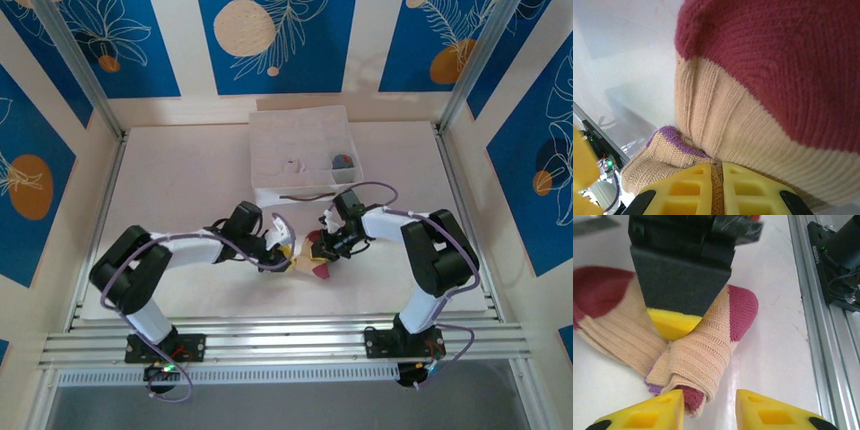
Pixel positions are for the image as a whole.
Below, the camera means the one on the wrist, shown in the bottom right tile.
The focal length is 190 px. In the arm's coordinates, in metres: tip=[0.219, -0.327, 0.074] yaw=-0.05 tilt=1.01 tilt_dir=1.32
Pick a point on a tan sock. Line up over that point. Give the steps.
Tan sock: pixel (696, 353)
Going straight down, the gripper lands at: (700, 405)
Error right in the picture ≈ -0.003 m
Error up in the picture ≈ 0.030 m
Picture right, in the arm's axes = (cos(yaw), sin(yaw)) = (cos(-0.05), sin(-0.05)) = (0.999, -0.050)
Picture up, in the arm's axes = (-sin(yaw), cos(yaw)) = (0.050, 0.999)
Move = error right × picture right + error up × picture up = -0.003 × (0.999, -0.050) + 0.030 × (0.050, 0.999) = (-0.001, 0.030) m
Goal = tip + move = (0.219, -0.327) + (-0.001, 0.030) = (0.218, -0.297) m
Length of the move = √((-0.001)² + 0.030²) = 0.030 m
Lined up to begin with (within 0.02 m)? 0.030 ≥ 0.02, so no
